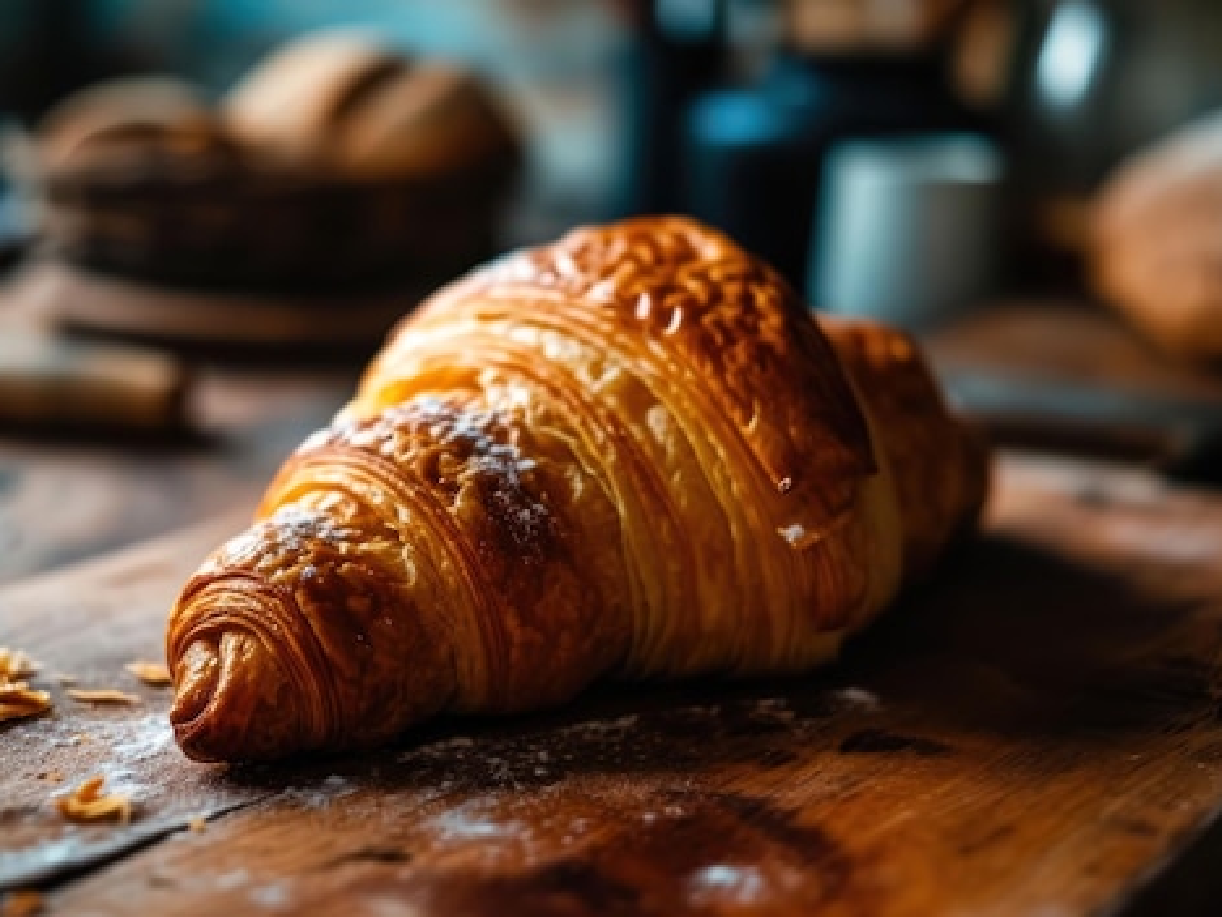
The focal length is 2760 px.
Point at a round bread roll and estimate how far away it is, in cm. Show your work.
Pixel: (366, 111)
Edge pixels: (228, 95), (515, 131)
Apparent span = √((515 − 228)² + (131 − 95)²) = 289 px
Actual span ≈ 11.7 cm
Depth = focal length × actual span / apparent span = 2760 × 11.7 / 289 = 111.7 cm
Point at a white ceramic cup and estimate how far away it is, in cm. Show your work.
Pixel: (907, 228)
Edge pixels: (826, 309), (990, 144)
Apparent span = √((990 − 826)² + (309 − 144)²) = 233 px
Actual span ≈ 9.5 cm
Depth = focal length × actual span / apparent span = 2760 × 9.5 / 233 = 112.5 cm
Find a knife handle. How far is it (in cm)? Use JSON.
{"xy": [56, 385], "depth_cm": 94.9}
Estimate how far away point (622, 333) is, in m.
0.726
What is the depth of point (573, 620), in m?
0.698
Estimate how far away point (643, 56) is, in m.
1.209
